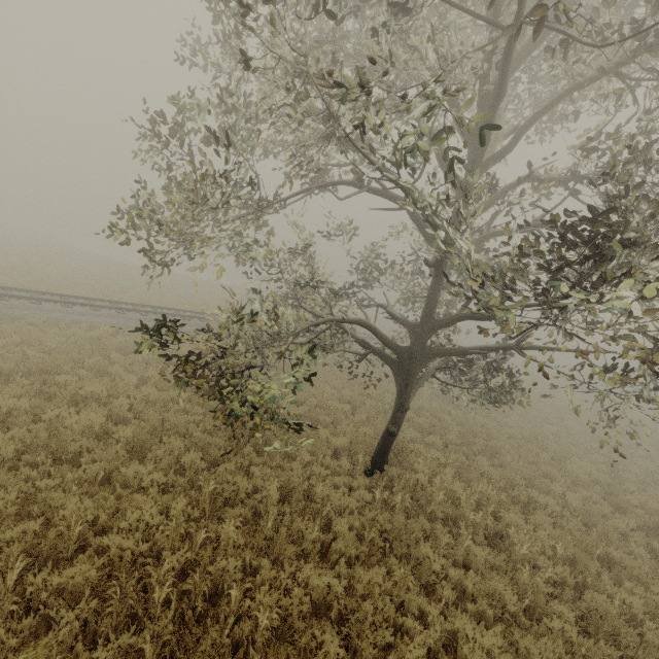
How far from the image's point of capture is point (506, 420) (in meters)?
16.8

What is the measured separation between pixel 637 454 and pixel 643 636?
14730mm

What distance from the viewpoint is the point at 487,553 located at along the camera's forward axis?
695cm

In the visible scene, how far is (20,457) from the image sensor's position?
6.72m

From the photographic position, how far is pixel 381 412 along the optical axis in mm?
13320

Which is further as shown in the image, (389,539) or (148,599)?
(389,539)

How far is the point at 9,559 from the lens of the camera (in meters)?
4.16

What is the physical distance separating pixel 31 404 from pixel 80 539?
4891 mm

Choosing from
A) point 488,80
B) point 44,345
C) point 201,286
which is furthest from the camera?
point 201,286

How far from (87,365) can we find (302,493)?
803cm

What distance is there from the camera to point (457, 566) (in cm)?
692

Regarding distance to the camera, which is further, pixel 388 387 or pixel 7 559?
pixel 388 387

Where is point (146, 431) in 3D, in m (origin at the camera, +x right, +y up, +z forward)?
(-4.32, -2.42, 7.79)

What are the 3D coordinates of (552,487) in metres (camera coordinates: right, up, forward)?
(7.21, -5.12, 10.66)

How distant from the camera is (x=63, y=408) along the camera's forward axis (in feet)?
27.3

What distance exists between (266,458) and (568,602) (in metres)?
7.02

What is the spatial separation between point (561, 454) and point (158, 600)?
51.2 feet

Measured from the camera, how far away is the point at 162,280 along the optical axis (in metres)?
34.0

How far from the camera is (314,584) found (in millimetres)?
5137

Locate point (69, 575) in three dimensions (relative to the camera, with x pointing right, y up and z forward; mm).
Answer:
(-3350, -3165, 4246)

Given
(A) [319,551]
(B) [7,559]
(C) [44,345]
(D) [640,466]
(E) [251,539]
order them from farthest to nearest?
(D) [640,466], (C) [44,345], (A) [319,551], (E) [251,539], (B) [7,559]

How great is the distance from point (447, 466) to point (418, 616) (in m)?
4.84

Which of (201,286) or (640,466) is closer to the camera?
(640,466)
